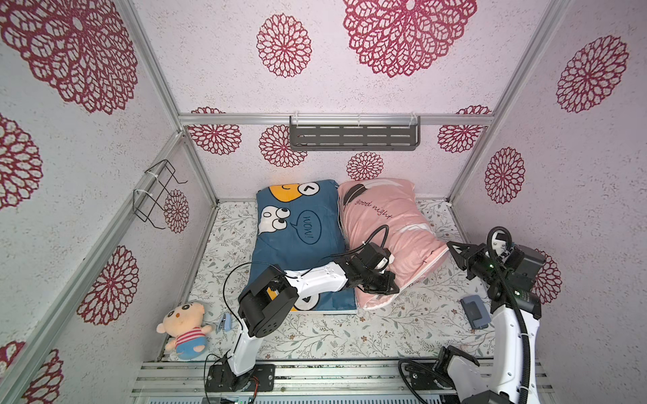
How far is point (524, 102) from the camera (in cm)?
84.8
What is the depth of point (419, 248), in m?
0.798
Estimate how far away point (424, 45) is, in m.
0.784
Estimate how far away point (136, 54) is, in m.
0.758
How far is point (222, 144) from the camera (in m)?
1.044
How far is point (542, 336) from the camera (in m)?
0.774
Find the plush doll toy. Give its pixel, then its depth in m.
(184, 322), 0.780 m
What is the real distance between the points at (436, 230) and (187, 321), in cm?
103.2
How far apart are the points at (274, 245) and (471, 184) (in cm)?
92.1
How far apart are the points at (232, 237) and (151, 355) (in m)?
0.493
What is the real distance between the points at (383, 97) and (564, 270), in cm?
77.2
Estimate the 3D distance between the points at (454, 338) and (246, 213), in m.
0.977
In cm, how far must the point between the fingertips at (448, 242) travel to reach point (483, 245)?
11.0
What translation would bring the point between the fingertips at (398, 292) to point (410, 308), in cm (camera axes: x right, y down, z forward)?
6.4, 7.8, 7.3
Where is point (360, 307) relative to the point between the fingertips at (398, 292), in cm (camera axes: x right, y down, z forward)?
-11.6, 7.1, 6.1
